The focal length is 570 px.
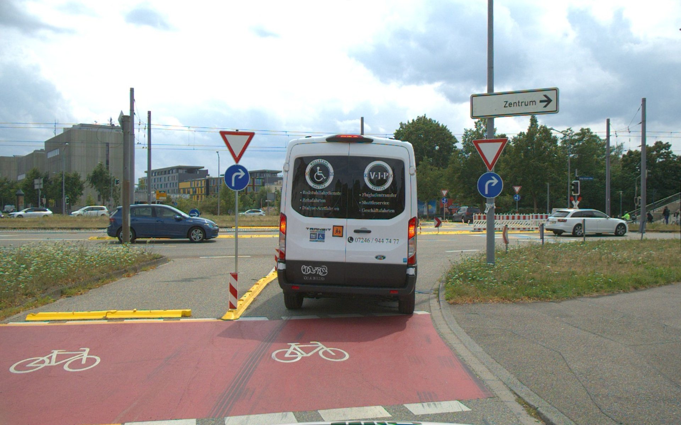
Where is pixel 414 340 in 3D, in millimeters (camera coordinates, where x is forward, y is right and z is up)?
(7079, 841, -1545)

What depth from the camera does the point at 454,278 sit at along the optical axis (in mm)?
11516

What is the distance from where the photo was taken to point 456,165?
73.3m

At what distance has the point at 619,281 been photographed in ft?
38.1

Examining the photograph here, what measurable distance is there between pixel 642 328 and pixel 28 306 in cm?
848

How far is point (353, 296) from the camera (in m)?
8.73

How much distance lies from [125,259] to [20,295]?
4.61m

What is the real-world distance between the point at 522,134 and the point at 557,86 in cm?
5947

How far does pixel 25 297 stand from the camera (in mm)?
8631

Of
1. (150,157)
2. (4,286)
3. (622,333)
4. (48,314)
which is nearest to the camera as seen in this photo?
(622,333)

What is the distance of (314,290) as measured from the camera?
25.0 feet

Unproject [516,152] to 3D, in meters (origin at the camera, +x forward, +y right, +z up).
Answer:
(69.23, 20.57, 6.48)

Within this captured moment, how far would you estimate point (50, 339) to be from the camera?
660 cm

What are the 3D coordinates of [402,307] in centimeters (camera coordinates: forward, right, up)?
(838, 82, -138)

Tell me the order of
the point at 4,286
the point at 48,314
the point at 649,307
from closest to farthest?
the point at 48,314 < the point at 4,286 < the point at 649,307

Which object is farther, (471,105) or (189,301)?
(471,105)

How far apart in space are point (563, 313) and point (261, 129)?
7882 millimetres

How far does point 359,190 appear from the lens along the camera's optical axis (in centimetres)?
767

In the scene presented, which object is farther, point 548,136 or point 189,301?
point 548,136

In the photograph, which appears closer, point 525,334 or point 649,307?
point 525,334

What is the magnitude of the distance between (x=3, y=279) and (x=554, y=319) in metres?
8.46

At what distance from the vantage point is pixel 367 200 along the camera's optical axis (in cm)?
767

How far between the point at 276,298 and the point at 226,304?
1578 millimetres
